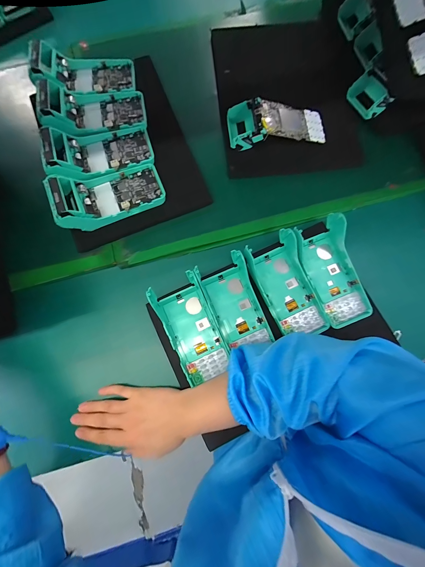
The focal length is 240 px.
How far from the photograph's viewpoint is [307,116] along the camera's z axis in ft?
1.466

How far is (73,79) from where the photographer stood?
460 mm

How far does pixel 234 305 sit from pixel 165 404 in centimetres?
18.3

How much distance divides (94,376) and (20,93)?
2.046 ft

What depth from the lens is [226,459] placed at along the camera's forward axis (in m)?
0.369

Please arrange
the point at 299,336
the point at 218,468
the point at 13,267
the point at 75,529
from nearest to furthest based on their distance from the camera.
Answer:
the point at 299,336, the point at 218,468, the point at 13,267, the point at 75,529

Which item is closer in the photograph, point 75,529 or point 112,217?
point 112,217

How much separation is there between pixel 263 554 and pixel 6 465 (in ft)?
1.022

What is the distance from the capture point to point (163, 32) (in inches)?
20.14

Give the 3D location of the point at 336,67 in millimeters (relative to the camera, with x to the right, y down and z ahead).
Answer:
(248, -433, 485)

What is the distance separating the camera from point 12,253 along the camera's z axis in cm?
42.6

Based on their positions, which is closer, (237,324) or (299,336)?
(299,336)

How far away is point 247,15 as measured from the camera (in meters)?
0.505

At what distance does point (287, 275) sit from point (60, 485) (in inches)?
52.04

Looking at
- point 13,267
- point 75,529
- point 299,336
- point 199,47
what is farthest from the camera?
point 75,529

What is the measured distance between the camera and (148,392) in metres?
0.371

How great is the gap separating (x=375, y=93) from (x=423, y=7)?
11.4cm

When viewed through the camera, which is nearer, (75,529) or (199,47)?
(199,47)

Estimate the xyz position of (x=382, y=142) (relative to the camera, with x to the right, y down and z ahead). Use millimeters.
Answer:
(317, -263, 450)

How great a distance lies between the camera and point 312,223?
443mm

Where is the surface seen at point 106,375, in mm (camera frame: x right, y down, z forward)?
(-218, 190, 499)

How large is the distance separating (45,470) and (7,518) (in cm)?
10.7

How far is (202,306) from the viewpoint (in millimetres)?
402
